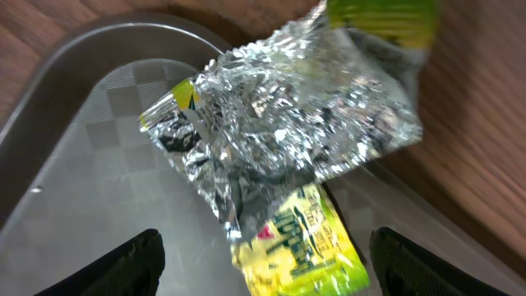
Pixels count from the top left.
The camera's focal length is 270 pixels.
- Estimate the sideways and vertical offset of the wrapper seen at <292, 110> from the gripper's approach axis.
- Right: 0.010 m, up: 0.045 m.
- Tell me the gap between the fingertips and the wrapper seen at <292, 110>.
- 0.048 m.
